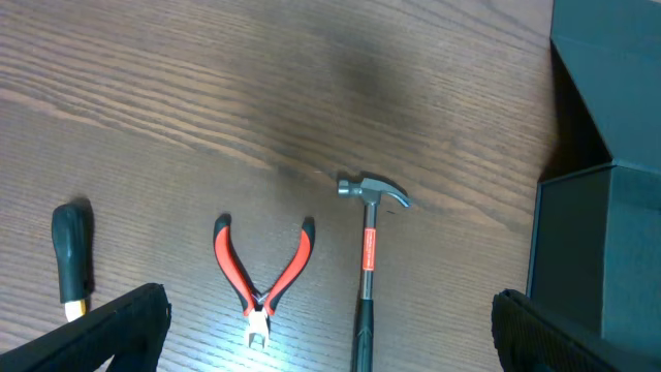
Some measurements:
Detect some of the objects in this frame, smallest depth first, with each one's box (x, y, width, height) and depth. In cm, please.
dark green box: [528, 0, 133, 359]; 24.2 cm
dark green screwdriver: [52, 199, 41, 122]; 26.3 cm
red pliers: [214, 214, 101, 134]; 27.5 cm
small hammer: [338, 178, 72, 194]; 29.4 cm

